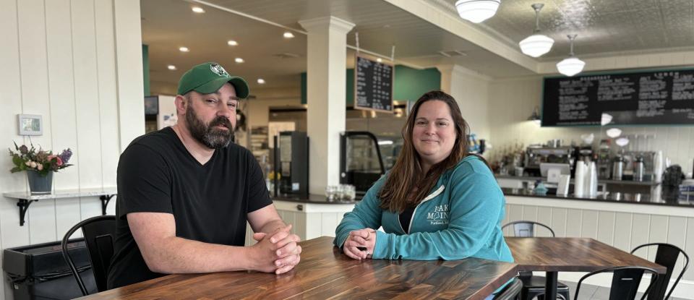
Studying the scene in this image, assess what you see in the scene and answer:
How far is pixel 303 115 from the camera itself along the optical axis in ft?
31.0

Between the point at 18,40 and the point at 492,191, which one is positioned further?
the point at 18,40

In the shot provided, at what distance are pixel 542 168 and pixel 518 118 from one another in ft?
4.85

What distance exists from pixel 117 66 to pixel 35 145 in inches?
28.4

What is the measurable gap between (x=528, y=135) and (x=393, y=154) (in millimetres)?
3836

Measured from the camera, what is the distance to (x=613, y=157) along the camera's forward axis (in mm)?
7043

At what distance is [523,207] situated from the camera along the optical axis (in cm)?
467

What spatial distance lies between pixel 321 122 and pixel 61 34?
2201 millimetres

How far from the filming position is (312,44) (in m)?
4.34

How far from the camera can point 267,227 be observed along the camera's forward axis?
1795mm

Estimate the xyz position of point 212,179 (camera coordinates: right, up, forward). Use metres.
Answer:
(-0.49, -0.11, 1.67)

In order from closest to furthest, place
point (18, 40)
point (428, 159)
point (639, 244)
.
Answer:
1. point (428, 159)
2. point (18, 40)
3. point (639, 244)

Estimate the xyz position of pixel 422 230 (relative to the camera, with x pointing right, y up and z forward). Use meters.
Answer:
(0.28, -0.30, 1.70)

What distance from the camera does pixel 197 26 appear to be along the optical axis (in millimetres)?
5004

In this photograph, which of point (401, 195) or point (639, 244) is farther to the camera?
point (639, 244)

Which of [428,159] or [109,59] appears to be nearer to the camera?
[428,159]

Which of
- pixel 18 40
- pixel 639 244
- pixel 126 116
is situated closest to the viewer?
pixel 18 40

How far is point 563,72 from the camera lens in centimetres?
551

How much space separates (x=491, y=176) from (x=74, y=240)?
2.48m

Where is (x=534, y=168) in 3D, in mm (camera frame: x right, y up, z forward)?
(3012, -290, 7363)

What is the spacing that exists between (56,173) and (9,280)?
66cm

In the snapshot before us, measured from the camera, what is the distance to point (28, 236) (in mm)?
2762

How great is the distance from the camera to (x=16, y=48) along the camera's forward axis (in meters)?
2.68
